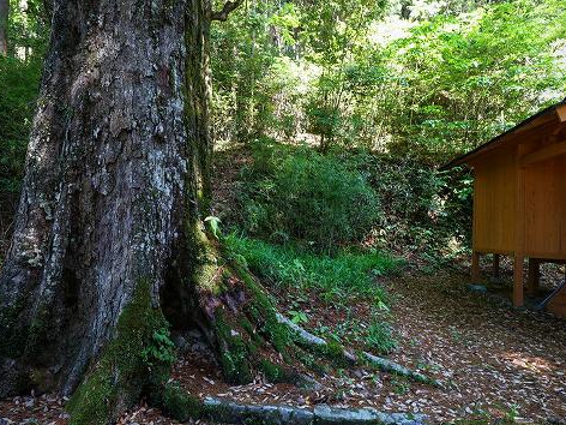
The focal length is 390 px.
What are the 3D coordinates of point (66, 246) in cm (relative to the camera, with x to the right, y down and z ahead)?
(-160, 25, 287)

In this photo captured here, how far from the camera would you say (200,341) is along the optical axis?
3129mm

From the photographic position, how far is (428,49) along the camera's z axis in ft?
41.5

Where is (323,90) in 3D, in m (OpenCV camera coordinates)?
(1.25, -3.79, 12.11)

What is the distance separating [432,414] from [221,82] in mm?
9370

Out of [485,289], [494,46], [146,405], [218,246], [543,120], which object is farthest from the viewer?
[494,46]

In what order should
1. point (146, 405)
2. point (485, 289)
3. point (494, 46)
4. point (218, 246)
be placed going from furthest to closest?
point (494, 46)
point (485, 289)
point (218, 246)
point (146, 405)

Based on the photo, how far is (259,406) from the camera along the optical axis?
2.63m

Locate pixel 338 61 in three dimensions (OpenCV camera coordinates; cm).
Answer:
(180, -486, 1259)

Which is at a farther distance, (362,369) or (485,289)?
(485,289)

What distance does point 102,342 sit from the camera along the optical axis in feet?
8.90

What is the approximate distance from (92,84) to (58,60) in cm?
45

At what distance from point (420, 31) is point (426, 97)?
209 centimetres

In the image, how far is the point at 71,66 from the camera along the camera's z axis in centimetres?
298

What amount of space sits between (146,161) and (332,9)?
37.1ft

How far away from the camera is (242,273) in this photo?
3.34m

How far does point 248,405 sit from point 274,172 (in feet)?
21.0

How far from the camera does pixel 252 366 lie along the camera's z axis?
9.84 feet

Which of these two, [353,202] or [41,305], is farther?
[353,202]

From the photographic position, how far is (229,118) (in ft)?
34.0

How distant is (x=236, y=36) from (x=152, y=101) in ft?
27.6

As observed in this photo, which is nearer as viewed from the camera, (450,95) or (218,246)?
(218,246)

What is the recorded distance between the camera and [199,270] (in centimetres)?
308
